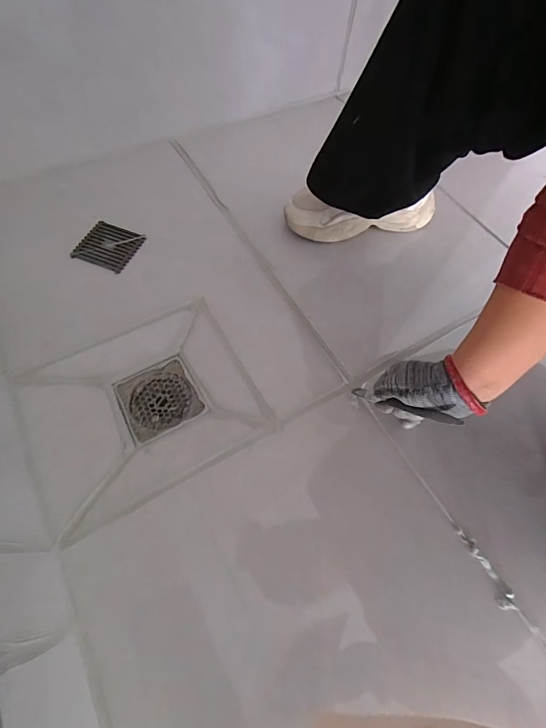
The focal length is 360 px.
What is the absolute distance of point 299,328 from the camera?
51.4 centimetres

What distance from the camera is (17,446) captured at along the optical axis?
0.419 metres

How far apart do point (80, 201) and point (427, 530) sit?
0.704m

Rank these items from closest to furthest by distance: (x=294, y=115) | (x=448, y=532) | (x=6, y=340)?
(x=448, y=532), (x=6, y=340), (x=294, y=115)

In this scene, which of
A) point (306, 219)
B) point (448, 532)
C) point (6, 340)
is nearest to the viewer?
point (448, 532)

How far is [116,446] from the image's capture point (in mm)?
429

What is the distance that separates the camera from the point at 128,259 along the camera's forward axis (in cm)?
55.6

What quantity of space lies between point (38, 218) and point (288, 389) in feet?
1.625

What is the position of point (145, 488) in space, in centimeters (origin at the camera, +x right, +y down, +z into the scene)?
(-14.3, 14.0, 40.0)

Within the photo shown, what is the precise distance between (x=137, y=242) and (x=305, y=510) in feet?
2.267

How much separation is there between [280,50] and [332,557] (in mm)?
1078

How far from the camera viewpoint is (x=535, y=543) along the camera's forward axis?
39.7cm

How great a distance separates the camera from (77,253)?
547 mm

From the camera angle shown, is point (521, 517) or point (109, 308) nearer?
point (521, 517)

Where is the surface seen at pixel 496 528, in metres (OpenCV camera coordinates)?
(0.252, 0.185, 0.402)

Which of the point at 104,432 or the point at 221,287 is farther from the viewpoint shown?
the point at 221,287

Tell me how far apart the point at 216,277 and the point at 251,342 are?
0.125 meters

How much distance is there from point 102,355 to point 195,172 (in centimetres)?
39.0

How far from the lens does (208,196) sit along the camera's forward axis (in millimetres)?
622

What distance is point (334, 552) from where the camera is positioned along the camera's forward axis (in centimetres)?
81.4

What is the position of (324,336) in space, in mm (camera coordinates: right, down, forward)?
(74, -40, 511)

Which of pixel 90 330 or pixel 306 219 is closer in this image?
pixel 90 330

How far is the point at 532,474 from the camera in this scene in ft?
1.431
